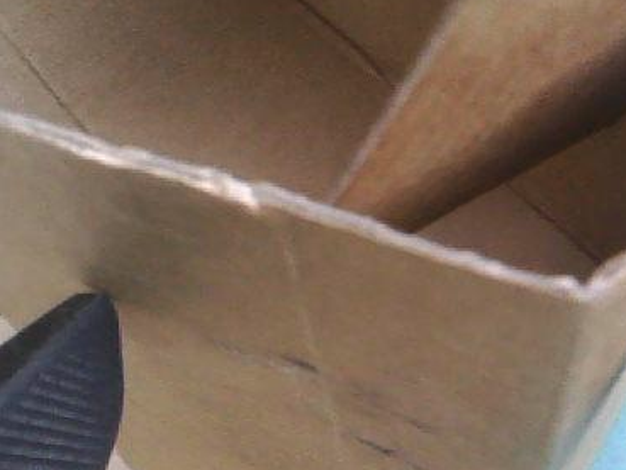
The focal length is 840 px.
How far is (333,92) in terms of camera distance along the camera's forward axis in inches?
11.21

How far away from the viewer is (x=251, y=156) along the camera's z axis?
279 mm

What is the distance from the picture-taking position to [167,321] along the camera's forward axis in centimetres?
13.0

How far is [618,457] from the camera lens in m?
0.243

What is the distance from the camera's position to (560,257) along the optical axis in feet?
0.828

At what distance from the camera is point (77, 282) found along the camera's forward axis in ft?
0.440

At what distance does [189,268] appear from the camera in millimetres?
109

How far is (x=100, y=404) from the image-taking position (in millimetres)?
119

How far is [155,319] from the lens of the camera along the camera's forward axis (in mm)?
132
